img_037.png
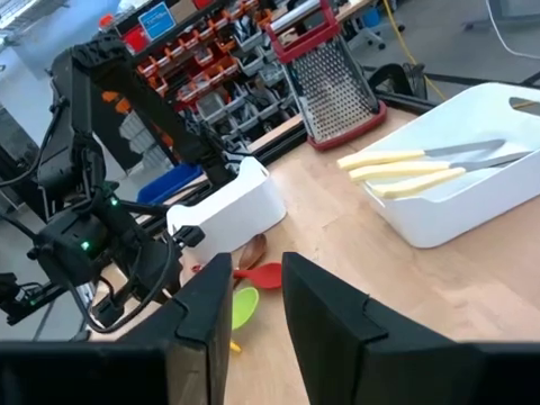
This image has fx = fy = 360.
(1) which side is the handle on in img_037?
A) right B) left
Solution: A
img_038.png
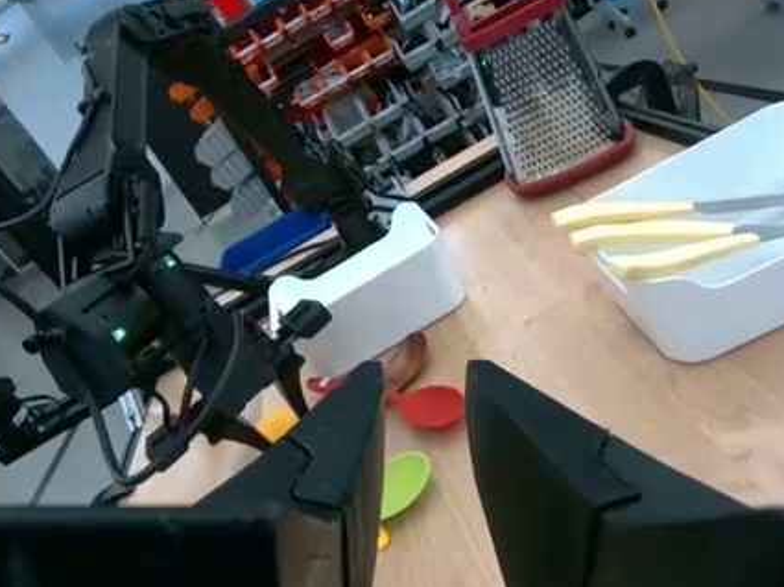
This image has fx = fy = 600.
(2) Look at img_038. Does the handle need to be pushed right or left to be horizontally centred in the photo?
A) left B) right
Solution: A
